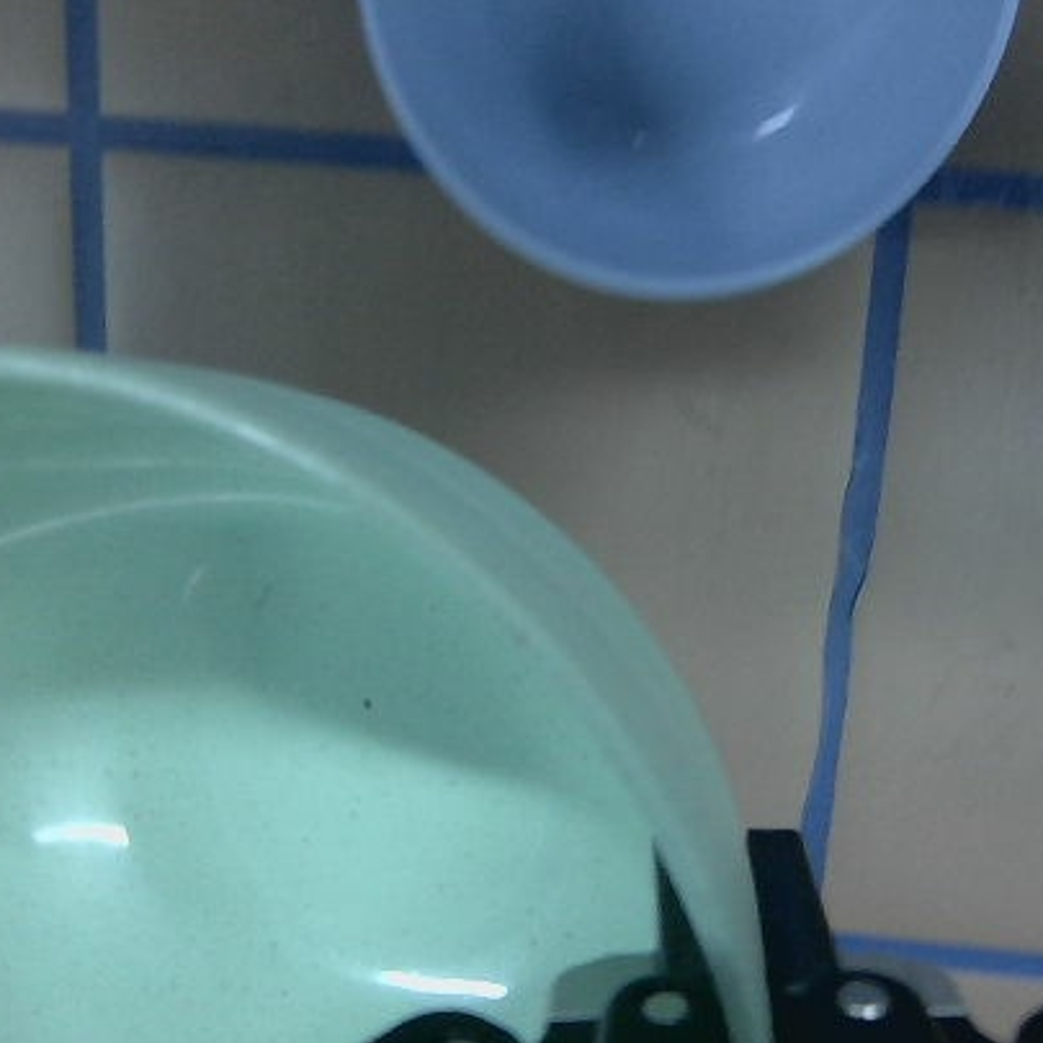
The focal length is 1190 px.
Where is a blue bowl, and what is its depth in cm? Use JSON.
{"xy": [683, 70], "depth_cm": 32.7}
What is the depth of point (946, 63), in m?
0.281
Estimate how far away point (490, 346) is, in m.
0.356
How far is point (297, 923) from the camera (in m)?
0.184
